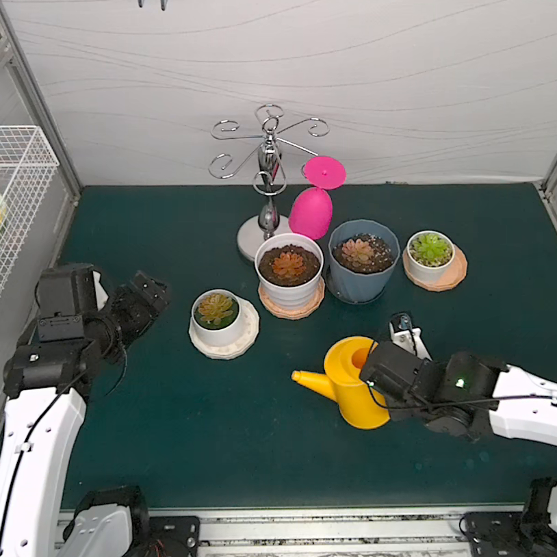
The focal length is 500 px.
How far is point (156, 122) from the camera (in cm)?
112.4
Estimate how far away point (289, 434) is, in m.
0.86
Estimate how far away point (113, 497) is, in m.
0.66
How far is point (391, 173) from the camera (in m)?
1.25
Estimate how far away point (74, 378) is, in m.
0.50
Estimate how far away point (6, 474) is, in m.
0.44
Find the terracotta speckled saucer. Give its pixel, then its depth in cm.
(286, 314), 100.4 cm
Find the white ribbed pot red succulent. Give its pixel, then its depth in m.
(289, 265), 0.958 m
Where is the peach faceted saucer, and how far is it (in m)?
(458, 269), 1.080 m
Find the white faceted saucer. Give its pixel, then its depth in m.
(250, 332), 0.981 m
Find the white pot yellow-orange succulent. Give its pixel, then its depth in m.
(217, 315), 0.920 m
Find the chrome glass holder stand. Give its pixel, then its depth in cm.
(267, 150), 91.0 cm
